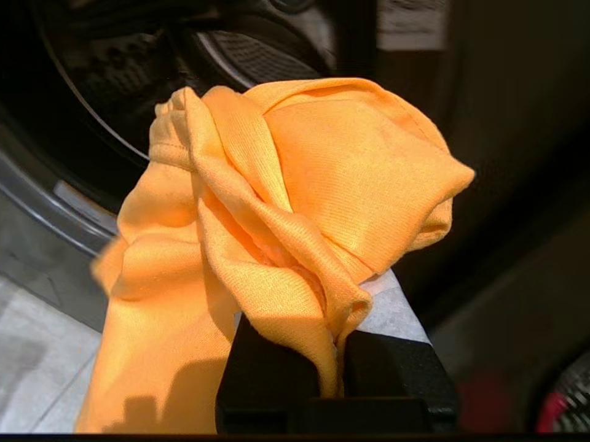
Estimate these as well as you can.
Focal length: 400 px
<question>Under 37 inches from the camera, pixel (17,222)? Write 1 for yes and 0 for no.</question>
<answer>1</answer>
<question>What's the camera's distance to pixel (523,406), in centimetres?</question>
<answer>39.6 centimetres</answer>
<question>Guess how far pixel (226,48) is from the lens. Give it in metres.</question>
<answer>0.824 metres</answer>
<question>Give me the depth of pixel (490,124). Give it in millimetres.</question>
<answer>263 millimetres</answer>
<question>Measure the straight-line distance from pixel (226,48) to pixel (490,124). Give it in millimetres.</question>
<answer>691 millimetres</answer>
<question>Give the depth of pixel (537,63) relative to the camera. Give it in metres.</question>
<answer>0.228 metres</answer>
